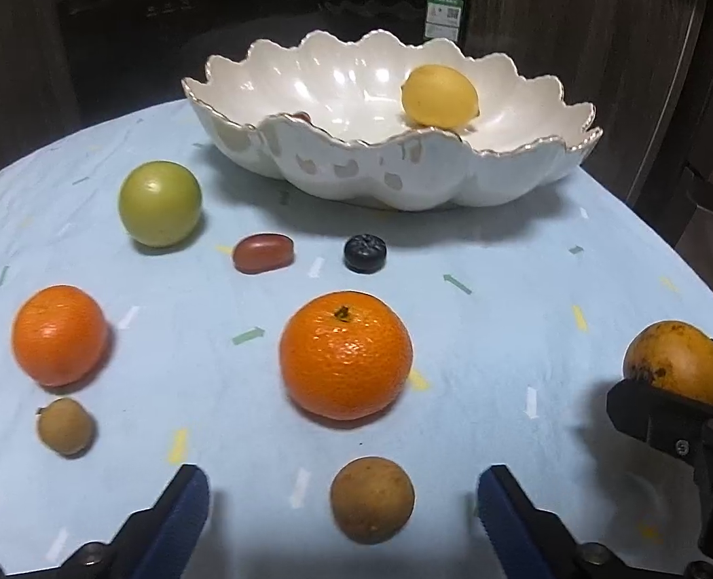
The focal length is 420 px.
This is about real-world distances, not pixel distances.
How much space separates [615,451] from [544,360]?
0.171ft

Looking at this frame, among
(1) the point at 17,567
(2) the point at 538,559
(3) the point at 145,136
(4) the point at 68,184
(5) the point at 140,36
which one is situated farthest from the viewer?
(5) the point at 140,36

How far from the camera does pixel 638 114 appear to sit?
481 mm

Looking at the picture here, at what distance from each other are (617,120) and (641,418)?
57.6 cm

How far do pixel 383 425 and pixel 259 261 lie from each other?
0.337ft

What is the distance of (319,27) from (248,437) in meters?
0.53

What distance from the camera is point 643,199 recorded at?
57.1 centimetres

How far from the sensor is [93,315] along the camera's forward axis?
0.15 m

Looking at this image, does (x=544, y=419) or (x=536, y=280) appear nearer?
(x=544, y=419)

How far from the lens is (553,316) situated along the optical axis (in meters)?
0.19

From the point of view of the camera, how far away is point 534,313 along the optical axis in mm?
192

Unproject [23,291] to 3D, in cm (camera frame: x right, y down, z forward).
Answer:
(-19.7, -0.8, 19.1)

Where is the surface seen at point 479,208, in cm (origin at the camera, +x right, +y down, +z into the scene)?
(7.8, -5.4, 25.7)

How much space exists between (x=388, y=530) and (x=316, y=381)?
53 mm

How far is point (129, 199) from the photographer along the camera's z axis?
0.636ft

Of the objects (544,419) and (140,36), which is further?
(140,36)

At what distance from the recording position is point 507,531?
0.270ft

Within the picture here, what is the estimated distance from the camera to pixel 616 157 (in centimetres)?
53.8

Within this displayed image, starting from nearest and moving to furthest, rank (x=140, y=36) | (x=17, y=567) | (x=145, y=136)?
(x=17, y=567)
(x=145, y=136)
(x=140, y=36)

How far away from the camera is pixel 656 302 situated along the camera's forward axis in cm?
20.4

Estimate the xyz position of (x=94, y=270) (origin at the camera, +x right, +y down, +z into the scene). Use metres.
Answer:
(-0.148, -0.016, 0.205)

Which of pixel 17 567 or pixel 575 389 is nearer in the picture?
pixel 17 567

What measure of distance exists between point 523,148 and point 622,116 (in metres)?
0.49
